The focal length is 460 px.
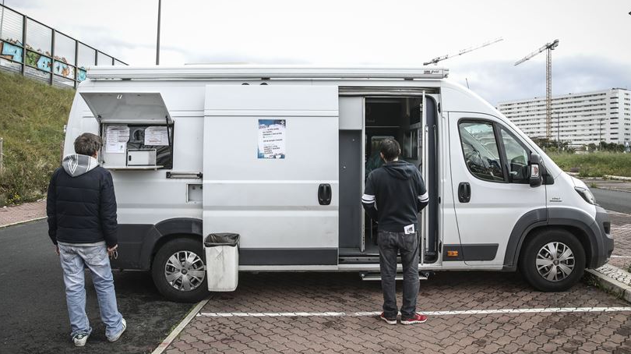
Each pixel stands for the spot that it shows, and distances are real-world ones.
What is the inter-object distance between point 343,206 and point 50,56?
7.58 m

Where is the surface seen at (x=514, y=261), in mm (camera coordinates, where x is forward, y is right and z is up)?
(5635, 2447, -1039)

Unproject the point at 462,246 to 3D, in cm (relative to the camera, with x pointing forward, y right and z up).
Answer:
(558, 179, -85)

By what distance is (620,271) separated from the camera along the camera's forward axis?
6233mm

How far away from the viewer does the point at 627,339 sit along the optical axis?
4401 millimetres

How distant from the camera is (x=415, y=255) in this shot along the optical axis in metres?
4.82

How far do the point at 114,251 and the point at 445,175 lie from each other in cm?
385

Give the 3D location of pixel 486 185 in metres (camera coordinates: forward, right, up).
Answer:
(5.59, 2.09, -0.11)

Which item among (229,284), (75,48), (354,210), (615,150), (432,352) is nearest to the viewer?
(432,352)

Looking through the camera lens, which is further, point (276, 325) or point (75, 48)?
point (75, 48)

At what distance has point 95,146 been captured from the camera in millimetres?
4146

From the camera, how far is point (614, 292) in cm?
562

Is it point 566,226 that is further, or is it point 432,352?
point 566,226

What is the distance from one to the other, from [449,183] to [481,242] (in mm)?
808

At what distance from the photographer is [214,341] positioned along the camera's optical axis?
14.3 ft

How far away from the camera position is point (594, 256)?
5618mm

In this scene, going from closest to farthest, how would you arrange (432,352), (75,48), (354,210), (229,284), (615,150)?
1. (432,352)
2. (229,284)
3. (354,210)
4. (75,48)
5. (615,150)

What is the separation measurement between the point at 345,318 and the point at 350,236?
154 cm

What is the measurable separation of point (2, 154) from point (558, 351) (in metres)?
4.80

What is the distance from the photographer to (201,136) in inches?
213

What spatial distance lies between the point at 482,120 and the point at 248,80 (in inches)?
115

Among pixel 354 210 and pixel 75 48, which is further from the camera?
pixel 75 48

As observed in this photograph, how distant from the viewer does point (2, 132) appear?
2.76m
